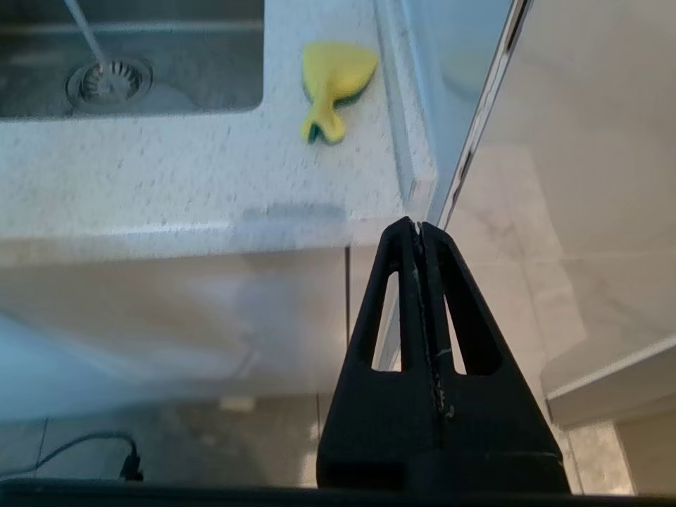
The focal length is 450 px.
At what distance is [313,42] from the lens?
1.226ft

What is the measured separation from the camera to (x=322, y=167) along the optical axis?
336 mm

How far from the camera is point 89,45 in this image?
712 mm

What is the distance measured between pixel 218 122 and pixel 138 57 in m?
0.451

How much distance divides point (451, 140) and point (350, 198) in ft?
0.309

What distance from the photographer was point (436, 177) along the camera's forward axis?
0.936 feet

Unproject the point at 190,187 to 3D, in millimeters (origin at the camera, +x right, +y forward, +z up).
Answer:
(-103, 326, 46)

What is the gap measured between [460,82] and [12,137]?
1.042 ft

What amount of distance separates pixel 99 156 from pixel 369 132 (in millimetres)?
196

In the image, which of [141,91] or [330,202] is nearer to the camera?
[330,202]

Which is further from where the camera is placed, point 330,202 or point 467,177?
point 330,202

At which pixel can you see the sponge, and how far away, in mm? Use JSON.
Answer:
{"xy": [334, 78], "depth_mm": 349}

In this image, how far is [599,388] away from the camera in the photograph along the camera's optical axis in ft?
2.703

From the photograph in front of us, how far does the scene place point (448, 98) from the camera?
0.253 m

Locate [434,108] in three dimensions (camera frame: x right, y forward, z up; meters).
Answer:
(0.062, 0.286, 0.092)

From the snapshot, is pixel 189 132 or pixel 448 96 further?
pixel 189 132

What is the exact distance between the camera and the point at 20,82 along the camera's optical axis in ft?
2.213

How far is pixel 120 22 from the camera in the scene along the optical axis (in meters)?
0.716
